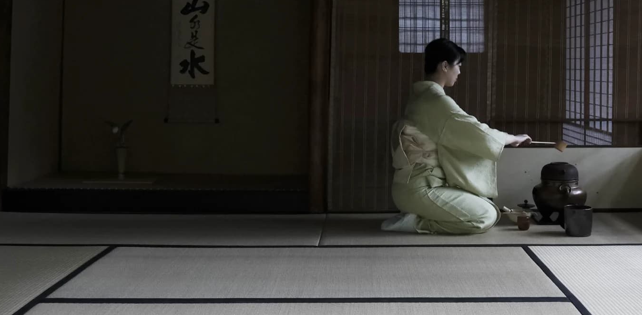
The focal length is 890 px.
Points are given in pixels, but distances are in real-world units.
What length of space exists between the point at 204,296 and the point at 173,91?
12.3 feet

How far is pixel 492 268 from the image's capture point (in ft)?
13.2

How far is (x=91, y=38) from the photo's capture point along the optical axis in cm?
720

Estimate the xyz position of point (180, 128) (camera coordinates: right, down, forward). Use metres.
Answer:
(-1.15, -0.24, 7.24)

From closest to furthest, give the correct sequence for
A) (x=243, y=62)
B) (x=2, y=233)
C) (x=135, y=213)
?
(x=2, y=233) < (x=135, y=213) < (x=243, y=62)

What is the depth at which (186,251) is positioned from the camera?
4.45 meters

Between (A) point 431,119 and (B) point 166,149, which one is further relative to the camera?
(B) point 166,149

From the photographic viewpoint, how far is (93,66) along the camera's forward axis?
7212mm

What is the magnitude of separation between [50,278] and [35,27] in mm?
3086

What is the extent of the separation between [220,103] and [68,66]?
1264 mm

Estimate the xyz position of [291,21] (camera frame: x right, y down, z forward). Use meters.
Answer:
(-0.24, -1.09, 7.11)

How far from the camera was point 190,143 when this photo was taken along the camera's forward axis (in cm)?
725

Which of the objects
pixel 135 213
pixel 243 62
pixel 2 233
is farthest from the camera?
pixel 243 62

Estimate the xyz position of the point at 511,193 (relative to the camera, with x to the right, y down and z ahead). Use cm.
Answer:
(126, 24, 585)

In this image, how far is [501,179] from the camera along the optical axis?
5.85 m

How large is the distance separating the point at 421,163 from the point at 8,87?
2736 millimetres

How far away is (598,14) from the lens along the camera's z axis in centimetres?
575

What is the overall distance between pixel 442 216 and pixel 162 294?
2013 millimetres

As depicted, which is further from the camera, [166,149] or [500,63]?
[166,149]

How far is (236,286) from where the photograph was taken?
367cm

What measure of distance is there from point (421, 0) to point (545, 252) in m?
2.10

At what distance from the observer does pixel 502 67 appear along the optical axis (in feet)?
19.1

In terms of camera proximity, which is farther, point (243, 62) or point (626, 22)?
point (243, 62)
